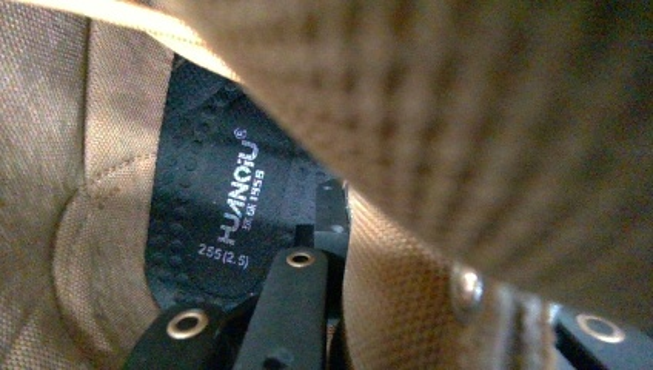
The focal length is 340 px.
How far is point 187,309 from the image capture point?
0.063 metres

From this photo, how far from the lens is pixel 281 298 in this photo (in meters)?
0.066

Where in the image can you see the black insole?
(208, 216)
